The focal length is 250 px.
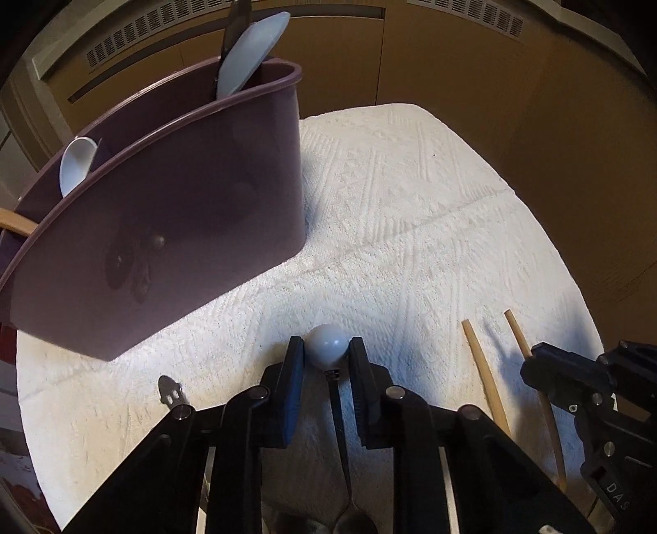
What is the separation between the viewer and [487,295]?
0.142m

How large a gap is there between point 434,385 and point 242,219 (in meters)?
0.128

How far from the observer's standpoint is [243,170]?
84 millimetres

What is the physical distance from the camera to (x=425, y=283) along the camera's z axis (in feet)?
0.478

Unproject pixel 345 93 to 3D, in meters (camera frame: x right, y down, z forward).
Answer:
(0.043, -0.429, 0.466)

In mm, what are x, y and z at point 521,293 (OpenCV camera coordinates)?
(140, 10, 142)

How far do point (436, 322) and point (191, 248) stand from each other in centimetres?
13.3

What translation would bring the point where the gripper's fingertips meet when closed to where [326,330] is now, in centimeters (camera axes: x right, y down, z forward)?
(0.0, -1.1, -1.5)

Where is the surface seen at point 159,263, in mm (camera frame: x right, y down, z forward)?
(-73, -7, 93)

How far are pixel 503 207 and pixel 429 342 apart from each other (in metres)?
0.145

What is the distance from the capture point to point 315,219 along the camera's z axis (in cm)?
16.5

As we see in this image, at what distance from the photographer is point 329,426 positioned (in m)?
0.112

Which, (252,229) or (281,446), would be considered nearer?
(281,446)

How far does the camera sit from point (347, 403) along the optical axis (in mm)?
117

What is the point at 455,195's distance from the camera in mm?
178

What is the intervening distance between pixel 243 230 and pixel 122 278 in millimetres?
62

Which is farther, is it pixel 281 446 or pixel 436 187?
pixel 436 187

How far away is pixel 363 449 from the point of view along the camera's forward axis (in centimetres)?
10.7

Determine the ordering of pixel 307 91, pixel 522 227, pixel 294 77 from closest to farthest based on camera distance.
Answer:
1. pixel 294 77
2. pixel 522 227
3. pixel 307 91

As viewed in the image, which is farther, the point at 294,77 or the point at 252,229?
the point at 252,229

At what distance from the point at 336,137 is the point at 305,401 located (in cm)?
21.3

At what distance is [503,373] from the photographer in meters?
0.120

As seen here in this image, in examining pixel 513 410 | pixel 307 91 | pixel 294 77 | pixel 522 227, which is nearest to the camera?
pixel 294 77

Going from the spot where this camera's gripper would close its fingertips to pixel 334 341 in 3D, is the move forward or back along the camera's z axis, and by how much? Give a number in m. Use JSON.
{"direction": "back", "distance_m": 0.018}

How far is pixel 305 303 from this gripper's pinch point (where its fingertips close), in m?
0.026

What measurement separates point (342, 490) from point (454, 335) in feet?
0.349

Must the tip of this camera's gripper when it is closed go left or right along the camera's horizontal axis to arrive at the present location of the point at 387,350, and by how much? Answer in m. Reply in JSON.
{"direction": "right", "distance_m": 0.032}
